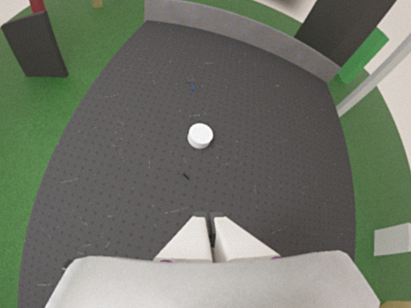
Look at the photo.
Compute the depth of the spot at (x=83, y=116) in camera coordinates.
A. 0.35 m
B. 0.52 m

A.

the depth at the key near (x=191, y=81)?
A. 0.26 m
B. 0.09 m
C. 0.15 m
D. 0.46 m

D.

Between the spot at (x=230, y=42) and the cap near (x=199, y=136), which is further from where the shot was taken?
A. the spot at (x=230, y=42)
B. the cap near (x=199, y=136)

A.

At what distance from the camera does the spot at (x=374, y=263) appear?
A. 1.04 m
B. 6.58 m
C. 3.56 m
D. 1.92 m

A.

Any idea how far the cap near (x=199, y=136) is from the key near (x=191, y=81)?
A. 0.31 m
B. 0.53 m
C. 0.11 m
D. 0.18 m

D.

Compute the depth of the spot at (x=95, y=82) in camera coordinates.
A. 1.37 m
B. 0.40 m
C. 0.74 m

B.

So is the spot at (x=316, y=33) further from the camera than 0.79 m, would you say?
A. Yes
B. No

A.

